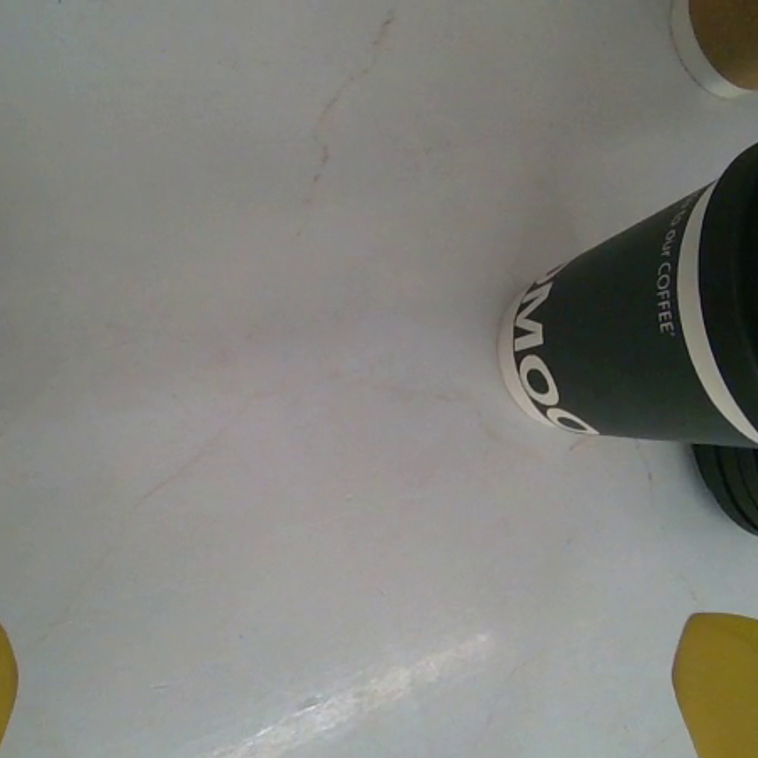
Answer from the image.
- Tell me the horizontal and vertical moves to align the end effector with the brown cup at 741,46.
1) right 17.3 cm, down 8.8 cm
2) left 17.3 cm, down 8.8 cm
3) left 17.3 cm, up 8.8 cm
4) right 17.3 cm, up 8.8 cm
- 4
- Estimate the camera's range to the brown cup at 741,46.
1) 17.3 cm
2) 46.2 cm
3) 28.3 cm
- 3
